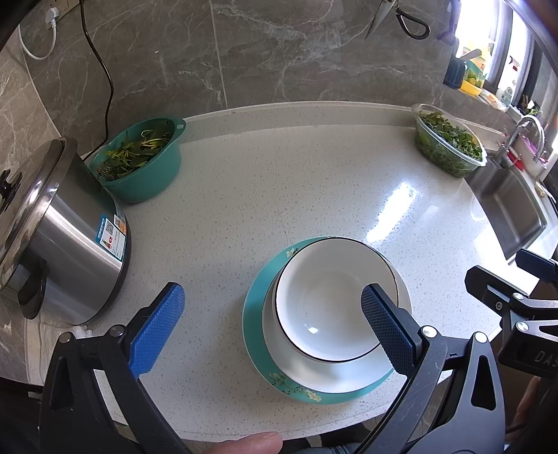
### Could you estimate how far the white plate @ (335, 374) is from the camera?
around 13.3 cm

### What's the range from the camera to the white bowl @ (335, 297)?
around 17.2 cm

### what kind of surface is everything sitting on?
it's a pale speckled countertop.

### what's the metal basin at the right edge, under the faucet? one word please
sink

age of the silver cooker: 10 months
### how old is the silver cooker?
10 months

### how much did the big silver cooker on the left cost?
i can't tell its price from the photo.

